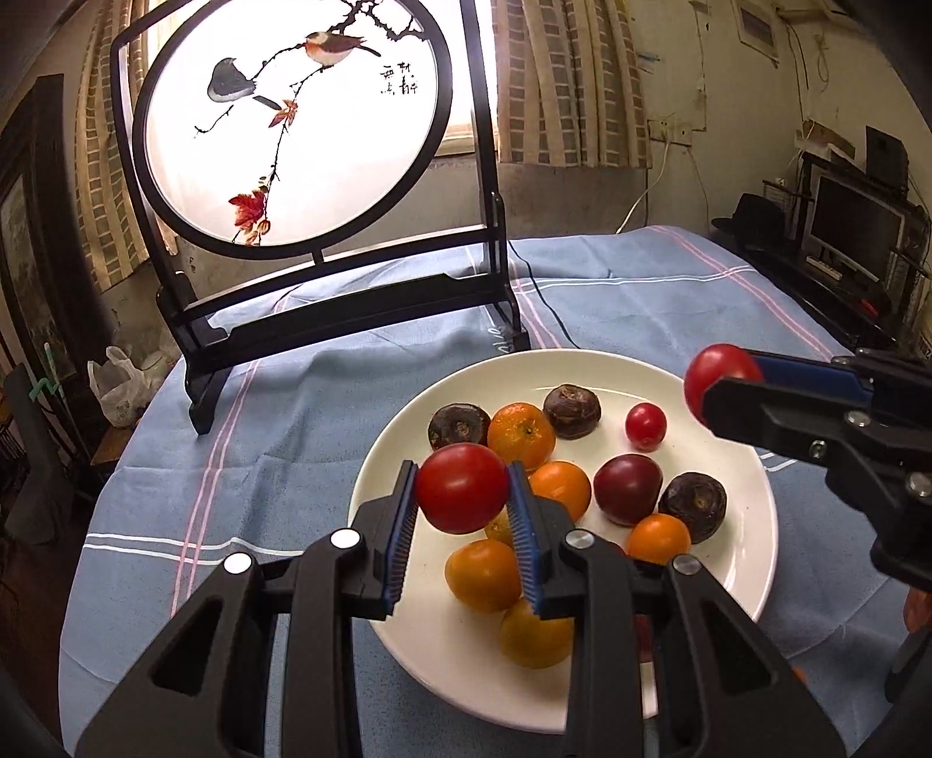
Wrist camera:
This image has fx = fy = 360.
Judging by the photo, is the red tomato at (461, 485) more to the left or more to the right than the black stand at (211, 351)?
Right.
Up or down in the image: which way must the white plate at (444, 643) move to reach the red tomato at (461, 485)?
Up.
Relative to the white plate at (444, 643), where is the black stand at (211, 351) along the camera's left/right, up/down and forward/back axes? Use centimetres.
Left 27.0 centimeters; up 16.1 centimeters; forward 18.9 centimeters.
